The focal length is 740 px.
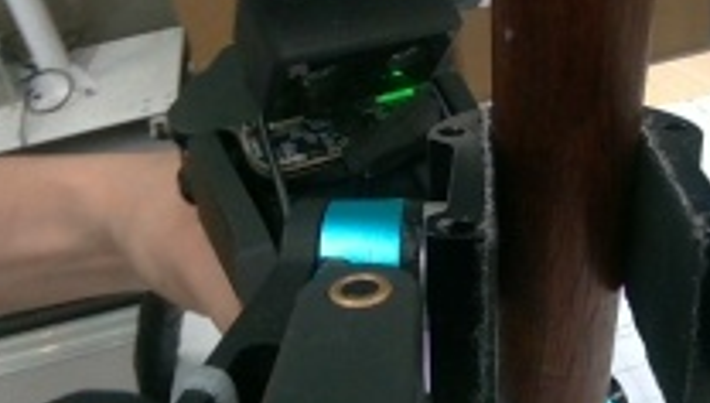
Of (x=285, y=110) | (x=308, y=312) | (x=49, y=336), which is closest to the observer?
(x=308, y=312)

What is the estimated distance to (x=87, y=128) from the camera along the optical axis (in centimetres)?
207.3

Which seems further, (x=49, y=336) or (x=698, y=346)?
(x=49, y=336)

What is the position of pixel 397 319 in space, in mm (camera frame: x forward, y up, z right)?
(64, -10, 4)

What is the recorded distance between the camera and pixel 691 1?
189.2cm

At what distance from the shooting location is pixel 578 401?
0.356 feet

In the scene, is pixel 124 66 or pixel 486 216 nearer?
pixel 486 216

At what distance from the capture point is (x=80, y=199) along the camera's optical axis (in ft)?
0.846

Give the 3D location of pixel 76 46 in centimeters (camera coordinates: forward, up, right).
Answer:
(268.9, 53.8, -93.3)

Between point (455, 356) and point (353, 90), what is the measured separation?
10.1cm

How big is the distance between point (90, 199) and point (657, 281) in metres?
0.209

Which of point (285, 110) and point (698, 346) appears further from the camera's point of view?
point (285, 110)

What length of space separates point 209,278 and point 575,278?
0.479 feet

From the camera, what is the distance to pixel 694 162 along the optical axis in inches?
3.25

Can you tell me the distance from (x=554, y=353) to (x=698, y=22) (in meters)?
2.121

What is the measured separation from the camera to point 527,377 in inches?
4.24

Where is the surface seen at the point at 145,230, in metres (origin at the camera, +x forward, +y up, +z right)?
(0.237, -0.008, -0.061)

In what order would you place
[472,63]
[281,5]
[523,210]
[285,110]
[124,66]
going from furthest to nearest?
1. [124,66]
2. [472,63]
3. [285,110]
4. [281,5]
5. [523,210]

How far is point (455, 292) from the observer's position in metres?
0.074

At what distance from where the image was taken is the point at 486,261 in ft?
0.241

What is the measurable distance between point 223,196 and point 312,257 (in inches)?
3.70

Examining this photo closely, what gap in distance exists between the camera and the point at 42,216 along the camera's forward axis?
266mm

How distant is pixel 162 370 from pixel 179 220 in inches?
8.25
